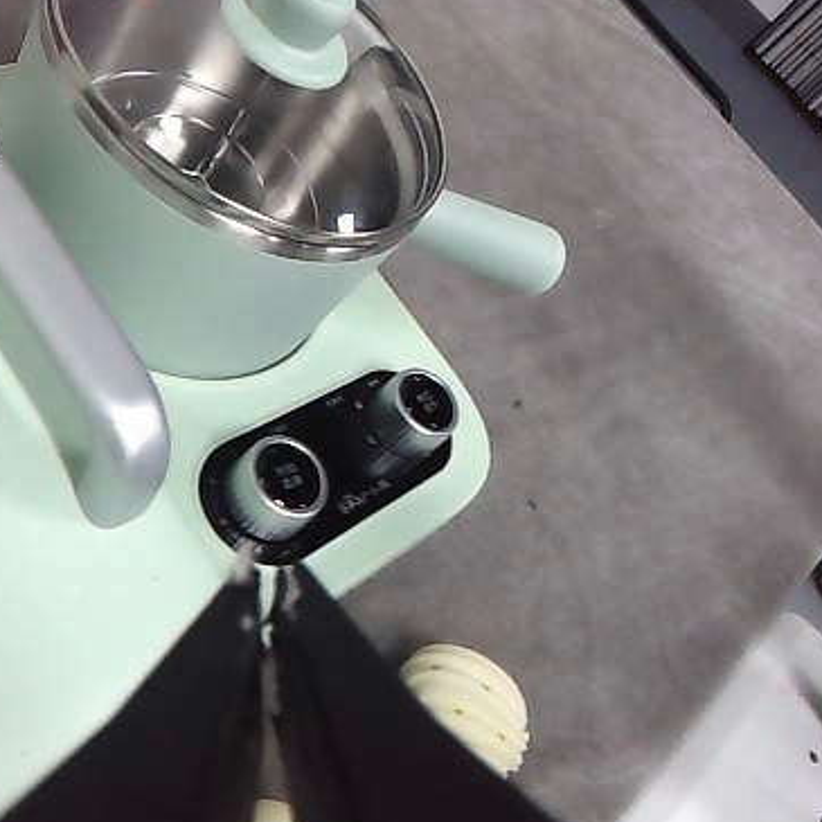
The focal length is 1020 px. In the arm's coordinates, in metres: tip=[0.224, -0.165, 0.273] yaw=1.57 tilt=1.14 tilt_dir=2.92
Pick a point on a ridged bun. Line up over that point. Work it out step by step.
Ridged bun: at (469, 701)
Spot straight below the gripper: below the image
Error right in the image ≈ 0.188 m
Error up in the image ≈ 0.107 m
Image right, in the arm's axes = (cos(yaw), sin(yaw)) = (cos(1.57), sin(1.57)) = (0.001, 1.000)
Image up, in the arm's axes = (-sin(yaw), cos(yaw)) = (-1.000, 0.001)
Move = error right · image right + error up · image up = 0.188 · (0.001, 1.000) + 0.107 · (-1.000, 0.001) = (-0.107, 0.188) m
New position = tip + move = (0.224, -0.165) + (-0.107, 0.188) = (0.117, 0.023) m
Length of the move = √((-0.107)² + 0.188²) = 0.216 m
Lined up before moving (within 0.02 m)? 0.216 ≥ 0.02, so no
